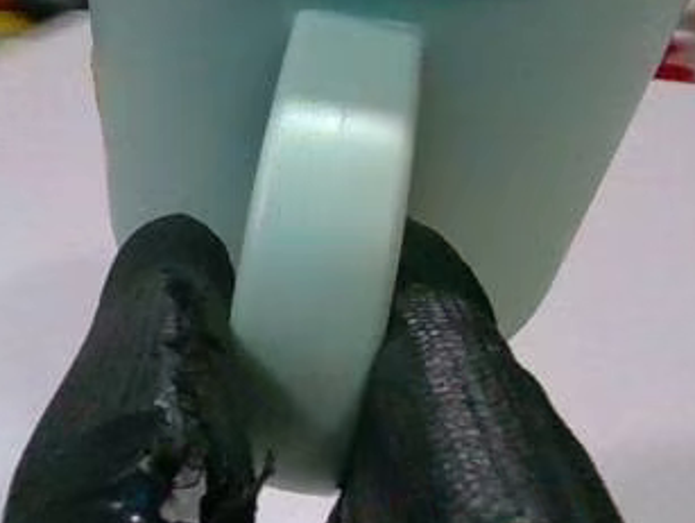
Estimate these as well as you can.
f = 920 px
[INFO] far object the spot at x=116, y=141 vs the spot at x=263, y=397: The spot at x=116, y=141.
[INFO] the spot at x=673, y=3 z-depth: 10.4cm.
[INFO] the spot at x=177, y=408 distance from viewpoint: 6.1cm.
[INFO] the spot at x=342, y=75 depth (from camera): 7.9cm.
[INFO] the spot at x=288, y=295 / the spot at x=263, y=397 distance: 0.9cm.
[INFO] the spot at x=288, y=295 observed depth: 7.2cm.
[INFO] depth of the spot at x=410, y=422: 6.8cm.
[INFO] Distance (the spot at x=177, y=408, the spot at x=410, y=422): 1.7cm.
